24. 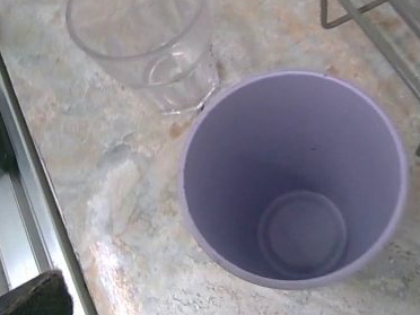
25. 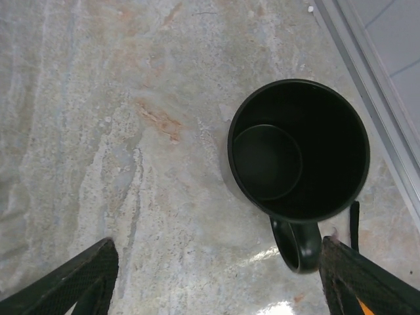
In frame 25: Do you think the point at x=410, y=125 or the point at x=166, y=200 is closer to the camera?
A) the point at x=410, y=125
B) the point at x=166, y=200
B)
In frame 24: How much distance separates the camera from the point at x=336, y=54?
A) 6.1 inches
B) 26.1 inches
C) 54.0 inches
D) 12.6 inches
D)
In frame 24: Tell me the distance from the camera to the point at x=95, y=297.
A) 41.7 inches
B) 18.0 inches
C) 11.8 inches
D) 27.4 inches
C)
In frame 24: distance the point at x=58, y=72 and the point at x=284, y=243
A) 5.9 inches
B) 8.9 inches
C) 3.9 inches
B)
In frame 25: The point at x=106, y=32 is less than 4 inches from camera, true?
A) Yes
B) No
B)
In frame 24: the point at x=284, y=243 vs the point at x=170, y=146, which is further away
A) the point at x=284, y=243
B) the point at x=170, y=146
B)
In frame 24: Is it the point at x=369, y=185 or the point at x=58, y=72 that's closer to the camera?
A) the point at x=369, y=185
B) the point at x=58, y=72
A)
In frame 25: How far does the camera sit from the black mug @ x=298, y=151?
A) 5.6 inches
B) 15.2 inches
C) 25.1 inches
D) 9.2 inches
D)
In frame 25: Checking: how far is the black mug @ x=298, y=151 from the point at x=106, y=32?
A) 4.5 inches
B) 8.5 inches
B)
